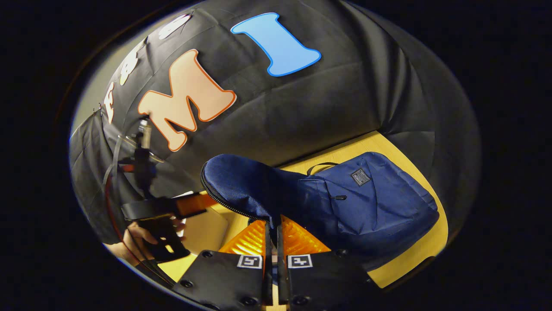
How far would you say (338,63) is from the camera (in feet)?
0.906

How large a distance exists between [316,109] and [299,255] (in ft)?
1.348

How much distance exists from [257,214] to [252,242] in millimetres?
38

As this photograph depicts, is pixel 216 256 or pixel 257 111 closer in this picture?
pixel 216 256

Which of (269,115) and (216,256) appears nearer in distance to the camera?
(216,256)

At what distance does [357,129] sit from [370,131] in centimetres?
6.5

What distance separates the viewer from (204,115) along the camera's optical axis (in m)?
0.409

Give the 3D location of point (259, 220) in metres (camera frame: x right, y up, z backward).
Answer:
(-0.016, -0.068, -0.124)

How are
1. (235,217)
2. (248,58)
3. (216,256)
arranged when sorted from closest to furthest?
1. (216,256)
2. (248,58)
3. (235,217)

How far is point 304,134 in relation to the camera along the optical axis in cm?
44.9

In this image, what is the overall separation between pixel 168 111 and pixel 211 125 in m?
0.214

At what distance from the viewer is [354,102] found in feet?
1.171

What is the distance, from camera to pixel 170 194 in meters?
0.668

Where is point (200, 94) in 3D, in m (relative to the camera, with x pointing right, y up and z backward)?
(-0.252, 0.244, -0.363)

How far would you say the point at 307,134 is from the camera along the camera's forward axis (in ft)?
1.463

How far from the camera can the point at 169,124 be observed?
418 mm

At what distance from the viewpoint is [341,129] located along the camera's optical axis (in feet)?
1.410

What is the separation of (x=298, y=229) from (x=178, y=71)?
1.918ft

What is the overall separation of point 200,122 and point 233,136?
0.140 m

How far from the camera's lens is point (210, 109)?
39.4cm

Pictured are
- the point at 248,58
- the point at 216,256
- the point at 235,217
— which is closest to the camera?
the point at 216,256

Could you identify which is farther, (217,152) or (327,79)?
(217,152)

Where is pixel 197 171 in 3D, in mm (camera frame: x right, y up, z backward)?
(-383, -66, -594)
